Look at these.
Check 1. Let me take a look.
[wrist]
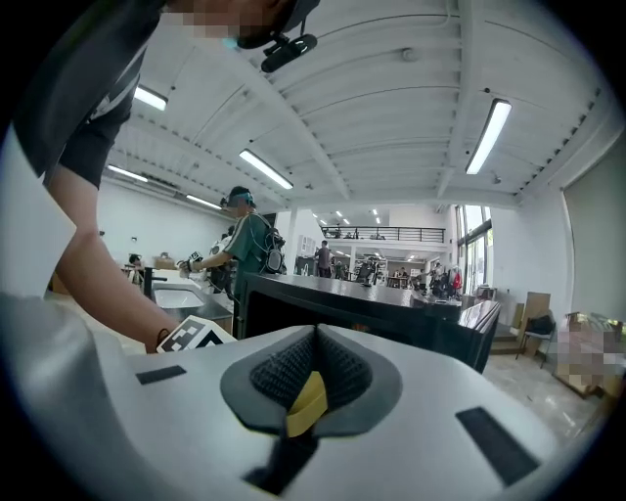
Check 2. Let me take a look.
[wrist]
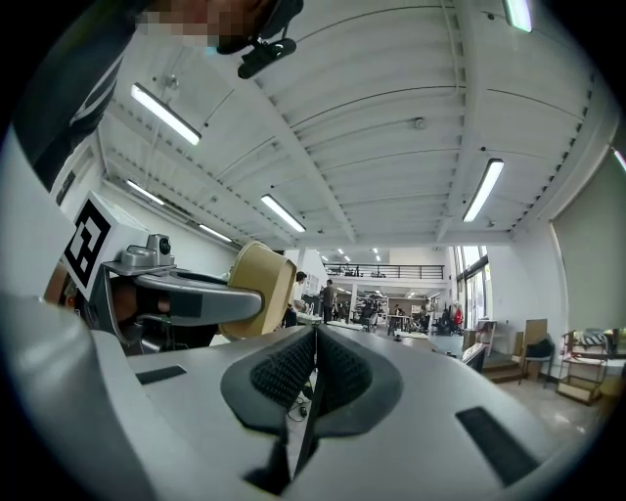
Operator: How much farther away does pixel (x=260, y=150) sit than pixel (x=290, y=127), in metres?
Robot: 0.36
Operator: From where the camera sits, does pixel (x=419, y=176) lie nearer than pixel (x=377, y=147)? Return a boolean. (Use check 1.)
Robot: false
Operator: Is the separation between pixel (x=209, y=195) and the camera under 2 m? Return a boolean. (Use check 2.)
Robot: false
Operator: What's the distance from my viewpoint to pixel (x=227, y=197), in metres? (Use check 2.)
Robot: 2.90
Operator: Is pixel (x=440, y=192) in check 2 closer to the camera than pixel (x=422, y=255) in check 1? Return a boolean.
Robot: true
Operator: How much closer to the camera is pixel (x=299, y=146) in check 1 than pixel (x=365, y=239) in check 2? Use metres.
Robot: 1.56
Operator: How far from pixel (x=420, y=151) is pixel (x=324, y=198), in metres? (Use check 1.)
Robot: 2.40
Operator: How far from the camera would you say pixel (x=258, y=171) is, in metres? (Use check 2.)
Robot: 2.26
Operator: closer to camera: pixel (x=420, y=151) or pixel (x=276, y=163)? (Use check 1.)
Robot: pixel (x=420, y=151)
